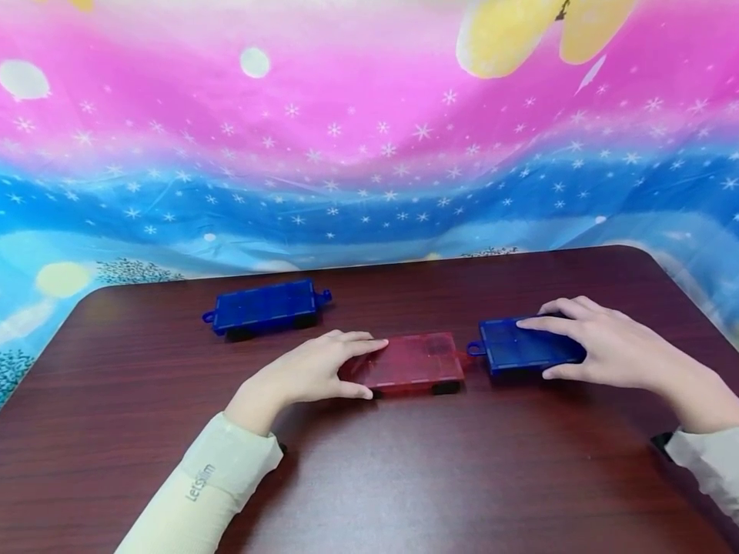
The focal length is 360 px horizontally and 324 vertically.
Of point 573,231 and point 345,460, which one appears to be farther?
point 573,231

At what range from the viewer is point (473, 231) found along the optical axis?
590 mm

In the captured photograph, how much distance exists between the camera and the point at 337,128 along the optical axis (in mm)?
387

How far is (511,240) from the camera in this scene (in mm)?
618

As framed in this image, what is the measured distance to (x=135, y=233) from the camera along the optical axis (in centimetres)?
53.3

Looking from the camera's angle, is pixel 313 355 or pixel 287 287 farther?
pixel 287 287

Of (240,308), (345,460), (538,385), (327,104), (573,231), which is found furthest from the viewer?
(573,231)

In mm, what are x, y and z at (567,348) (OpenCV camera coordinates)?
(231, 93, 420)

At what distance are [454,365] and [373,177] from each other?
0.277 metres

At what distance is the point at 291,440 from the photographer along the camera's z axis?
1.452 feet

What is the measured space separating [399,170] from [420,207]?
3.12 inches

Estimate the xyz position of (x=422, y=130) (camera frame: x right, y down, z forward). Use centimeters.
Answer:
(5.6, -17.2, 38.1)

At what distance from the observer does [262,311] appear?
1.752 feet

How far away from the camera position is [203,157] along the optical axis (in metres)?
0.448

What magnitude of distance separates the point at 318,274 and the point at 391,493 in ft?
1.304

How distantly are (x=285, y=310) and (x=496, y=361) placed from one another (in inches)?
11.72

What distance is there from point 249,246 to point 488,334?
15.22 inches

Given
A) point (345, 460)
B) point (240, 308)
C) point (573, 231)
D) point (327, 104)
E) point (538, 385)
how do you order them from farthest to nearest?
point (573, 231), point (240, 308), point (538, 385), point (345, 460), point (327, 104)

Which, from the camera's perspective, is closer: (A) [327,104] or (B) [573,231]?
(A) [327,104]

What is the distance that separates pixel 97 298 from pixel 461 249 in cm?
64.5

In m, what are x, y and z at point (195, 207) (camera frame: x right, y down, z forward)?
(-0.251, -0.112, 0.528)

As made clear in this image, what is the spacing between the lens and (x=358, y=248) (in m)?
0.574

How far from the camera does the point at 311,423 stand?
455 mm
